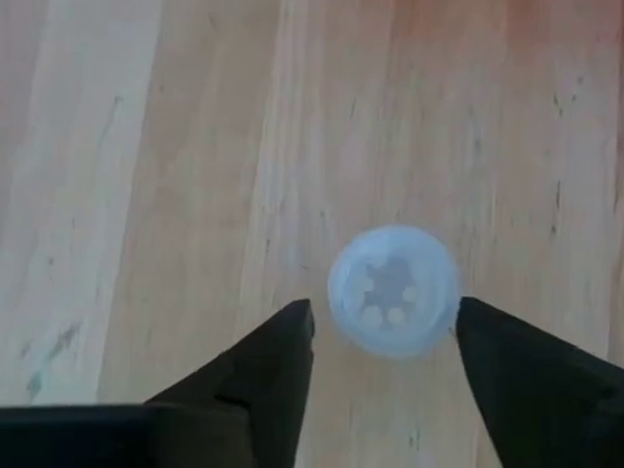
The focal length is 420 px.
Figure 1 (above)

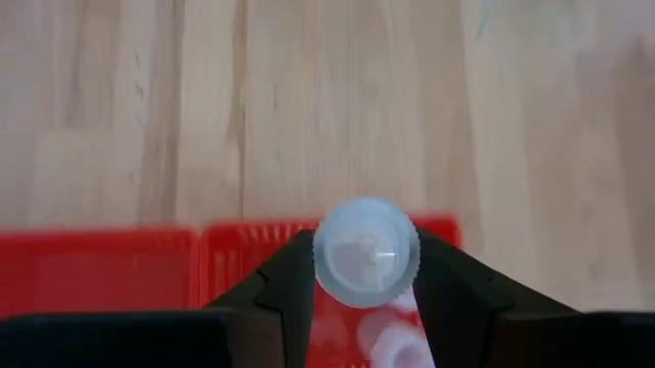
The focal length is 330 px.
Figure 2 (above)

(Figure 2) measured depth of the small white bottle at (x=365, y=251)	9 cm
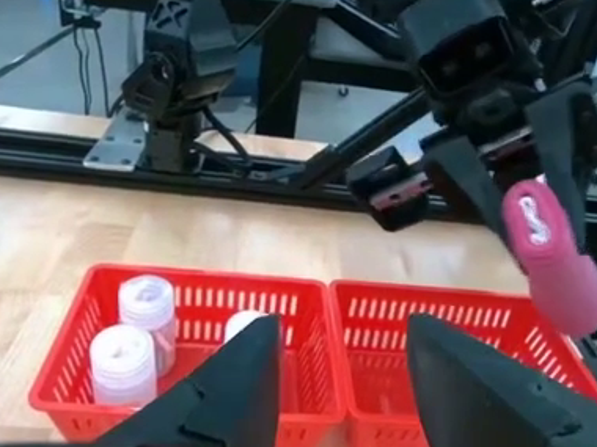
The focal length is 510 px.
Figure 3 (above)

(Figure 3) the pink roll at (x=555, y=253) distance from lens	21 cm
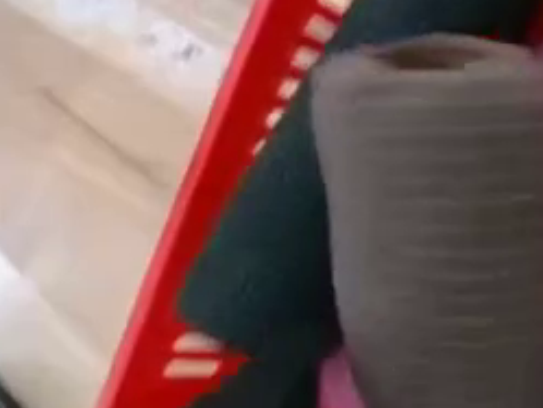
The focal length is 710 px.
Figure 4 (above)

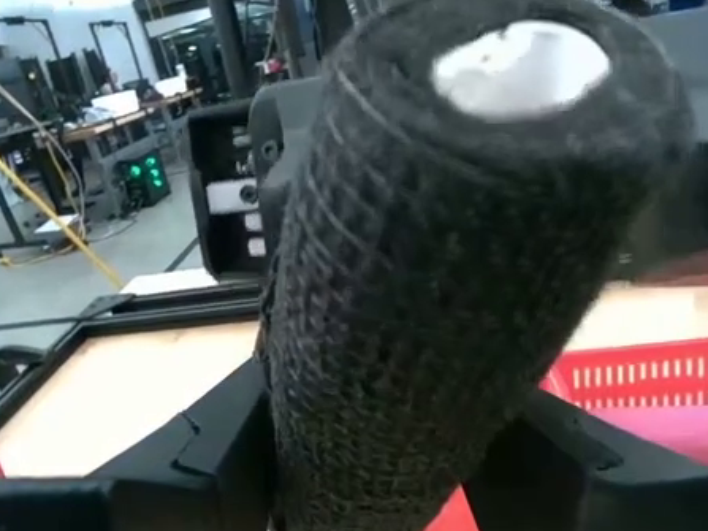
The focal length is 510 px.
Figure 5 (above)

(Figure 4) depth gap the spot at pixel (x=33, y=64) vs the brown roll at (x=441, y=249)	24 cm
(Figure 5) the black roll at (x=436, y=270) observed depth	5 cm
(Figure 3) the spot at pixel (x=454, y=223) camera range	55 cm
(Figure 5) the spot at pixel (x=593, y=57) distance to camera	5 cm
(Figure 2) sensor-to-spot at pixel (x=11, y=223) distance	22 cm
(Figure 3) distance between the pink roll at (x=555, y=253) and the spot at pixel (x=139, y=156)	43 cm
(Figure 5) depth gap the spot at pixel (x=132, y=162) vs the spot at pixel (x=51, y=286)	134 cm
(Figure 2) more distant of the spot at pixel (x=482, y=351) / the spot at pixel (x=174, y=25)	the spot at pixel (x=174, y=25)
